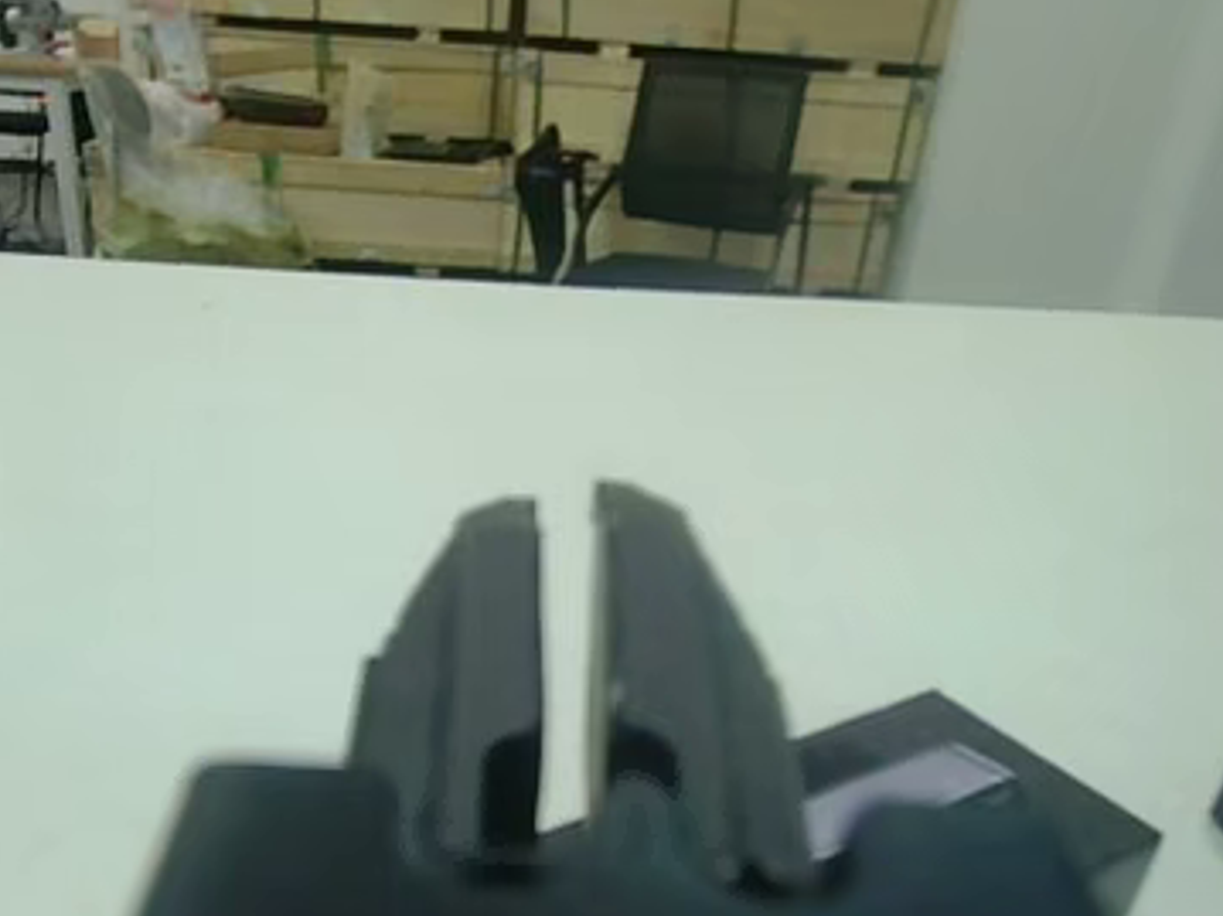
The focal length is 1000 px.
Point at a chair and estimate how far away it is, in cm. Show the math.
Pixel: (669, 158)
Endpoints: (516, 173), (792, 173)
Apparent span = 792 − 516 = 276 px
True span ≈ 66.4 cm
Distance = focal length × true span / apparent span = 1000 × 66.4 / 276 = 240.6 cm
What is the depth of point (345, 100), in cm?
242.9
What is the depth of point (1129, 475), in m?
0.44
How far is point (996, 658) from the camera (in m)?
0.29
